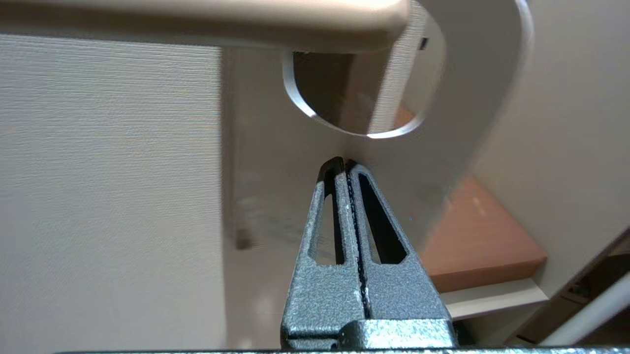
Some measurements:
Which is farther from the spot the photo was taken from, the point at [553, 259] or the point at [118, 222]? That's the point at [553, 259].
From where this photo was taken, how far away is the point at [494, 258]? Its depth is about 696 millimeters.
Is the gap between the camera and the point at [545, 211] smaller than 1600 millimeters? Answer yes or no. yes
